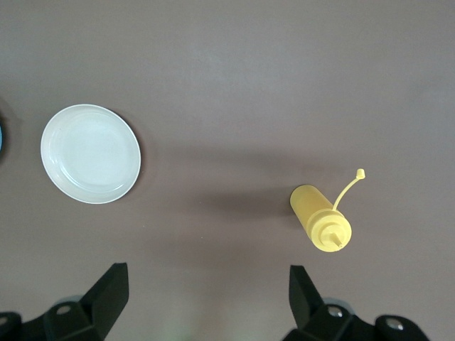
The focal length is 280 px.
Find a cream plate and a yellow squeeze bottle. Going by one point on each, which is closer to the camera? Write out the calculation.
Cream plate: pixel (90, 153), depth ≈ 55.0 cm
Yellow squeeze bottle: pixel (328, 227), depth ≈ 32.6 cm
Comparison: 32.6 < 55.0
Answer: yellow squeeze bottle
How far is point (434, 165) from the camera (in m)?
0.543
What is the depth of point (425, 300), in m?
0.608
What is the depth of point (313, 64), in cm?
50.9
